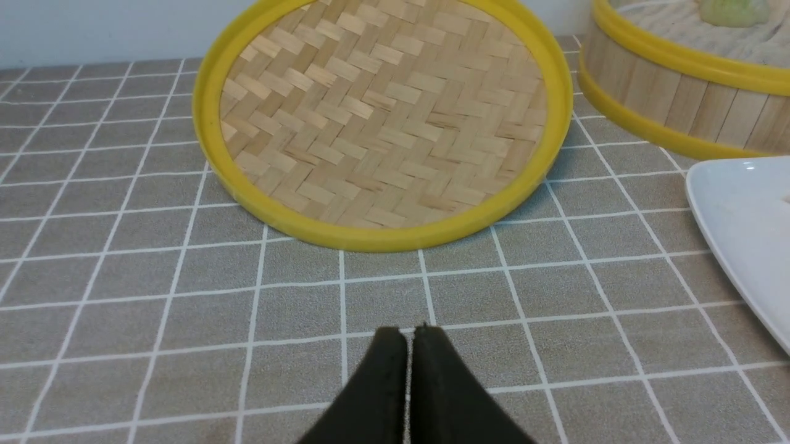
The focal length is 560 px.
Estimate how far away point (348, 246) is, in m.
0.332
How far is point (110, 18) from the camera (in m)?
0.501
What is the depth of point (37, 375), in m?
0.268
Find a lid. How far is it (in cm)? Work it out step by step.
Position in the image: (382, 118)
Edges: (194, 126), (569, 126)
Size in the image = 569 - 194 = 375 px
Physical size: about 24.1 cm
Depth = focal length * physical size / size in the image = 560 * 24.1 / 375 = 36.0 cm
